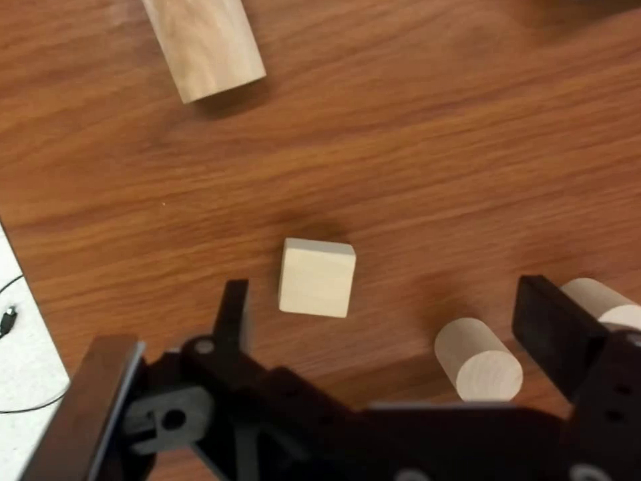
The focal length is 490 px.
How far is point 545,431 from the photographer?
9.3cm

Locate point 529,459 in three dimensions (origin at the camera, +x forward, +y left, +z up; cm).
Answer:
(8.6, -3.6, -3.8)

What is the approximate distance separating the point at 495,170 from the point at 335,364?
4.55 inches

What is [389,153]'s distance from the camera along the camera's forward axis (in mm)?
210

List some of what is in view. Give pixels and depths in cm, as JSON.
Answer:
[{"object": "brown wood-grain tabletop", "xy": [442, 154], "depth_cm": 21.2}, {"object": "small pale unpainted wooden block", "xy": [317, 279], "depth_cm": 20.6}]

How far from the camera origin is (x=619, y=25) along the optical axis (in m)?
0.20

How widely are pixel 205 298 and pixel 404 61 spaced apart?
13.3 centimetres

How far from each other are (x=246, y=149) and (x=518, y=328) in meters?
0.12

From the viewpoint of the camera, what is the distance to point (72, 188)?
20.4cm

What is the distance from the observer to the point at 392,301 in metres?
0.23

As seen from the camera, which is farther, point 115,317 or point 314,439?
point 115,317

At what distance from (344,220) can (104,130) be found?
10.7 cm

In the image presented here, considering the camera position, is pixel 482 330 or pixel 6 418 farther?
pixel 6 418

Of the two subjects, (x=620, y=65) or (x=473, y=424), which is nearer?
(x=473, y=424)

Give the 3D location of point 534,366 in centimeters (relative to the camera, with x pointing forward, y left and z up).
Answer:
(24.5, -10.5, -6.2)

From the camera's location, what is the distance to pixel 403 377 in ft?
0.79

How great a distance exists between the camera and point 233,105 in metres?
0.20

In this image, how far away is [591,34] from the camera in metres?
0.20
